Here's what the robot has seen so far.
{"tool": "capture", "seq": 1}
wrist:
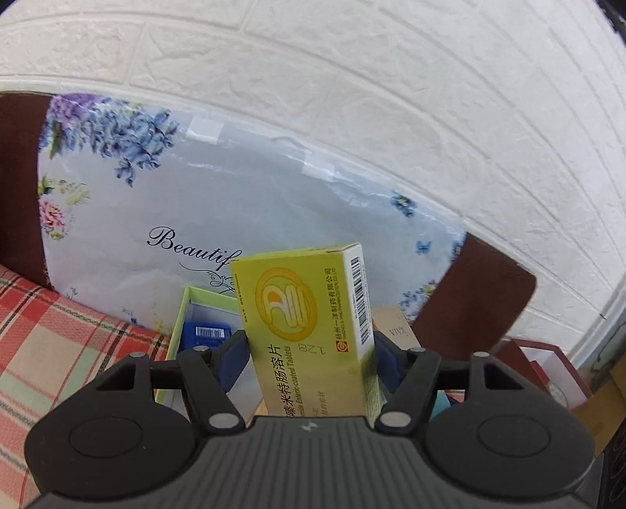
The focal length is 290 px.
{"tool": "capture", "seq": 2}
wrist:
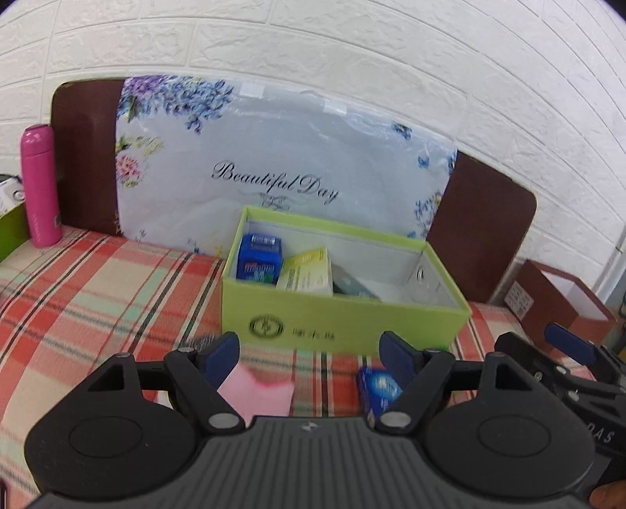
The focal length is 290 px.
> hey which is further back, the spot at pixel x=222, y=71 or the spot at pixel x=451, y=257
the spot at pixel x=451, y=257
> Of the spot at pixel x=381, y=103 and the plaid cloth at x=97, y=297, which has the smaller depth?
the plaid cloth at x=97, y=297
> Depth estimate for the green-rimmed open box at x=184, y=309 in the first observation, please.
26.2 cm
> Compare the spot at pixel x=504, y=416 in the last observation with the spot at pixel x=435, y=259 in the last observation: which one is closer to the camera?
the spot at pixel x=504, y=416 in the last observation
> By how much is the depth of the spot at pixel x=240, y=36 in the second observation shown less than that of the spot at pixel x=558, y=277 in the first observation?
10.4 cm
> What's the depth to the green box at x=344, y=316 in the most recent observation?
28.6 cm
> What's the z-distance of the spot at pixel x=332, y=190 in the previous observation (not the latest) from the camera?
26.0 cm
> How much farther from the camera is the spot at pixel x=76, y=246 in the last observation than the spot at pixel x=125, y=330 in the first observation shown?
5.0 cm
